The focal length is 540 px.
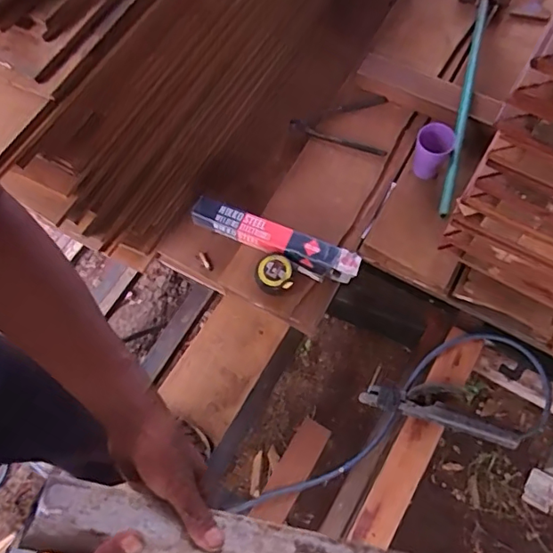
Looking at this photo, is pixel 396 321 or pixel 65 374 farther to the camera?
pixel 396 321

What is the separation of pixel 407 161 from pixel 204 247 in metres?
0.460

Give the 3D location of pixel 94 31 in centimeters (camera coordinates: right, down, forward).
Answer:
(-26.5, -35.7, 78.0)

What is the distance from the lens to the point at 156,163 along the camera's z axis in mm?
1089

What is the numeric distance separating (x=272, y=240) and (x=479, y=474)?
1060 mm

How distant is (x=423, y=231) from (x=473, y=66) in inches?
16.42

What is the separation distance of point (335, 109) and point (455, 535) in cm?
121.5

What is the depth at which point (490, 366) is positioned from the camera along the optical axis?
3.346 ft

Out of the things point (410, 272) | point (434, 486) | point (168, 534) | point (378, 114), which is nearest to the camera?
point (168, 534)

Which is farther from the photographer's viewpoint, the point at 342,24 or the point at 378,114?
the point at 342,24

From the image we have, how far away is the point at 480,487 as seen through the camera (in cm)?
158.5

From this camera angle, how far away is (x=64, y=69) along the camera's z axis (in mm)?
758

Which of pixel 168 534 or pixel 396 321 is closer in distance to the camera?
pixel 168 534

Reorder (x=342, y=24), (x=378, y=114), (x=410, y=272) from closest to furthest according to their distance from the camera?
(x=410, y=272) → (x=378, y=114) → (x=342, y=24)

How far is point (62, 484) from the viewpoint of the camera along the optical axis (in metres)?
0.425

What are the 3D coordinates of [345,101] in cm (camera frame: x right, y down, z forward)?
(15.3, -38.6, 118.4)

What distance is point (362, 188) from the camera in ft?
3.748

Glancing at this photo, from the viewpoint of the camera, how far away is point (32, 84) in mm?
757

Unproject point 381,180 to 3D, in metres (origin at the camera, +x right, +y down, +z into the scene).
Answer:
(0.222, -0.203, 1.133)

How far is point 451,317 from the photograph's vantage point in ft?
3.711

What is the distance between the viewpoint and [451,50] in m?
1.233

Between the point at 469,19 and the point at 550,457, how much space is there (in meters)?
1.172

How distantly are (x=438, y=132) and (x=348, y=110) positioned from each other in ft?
0.766
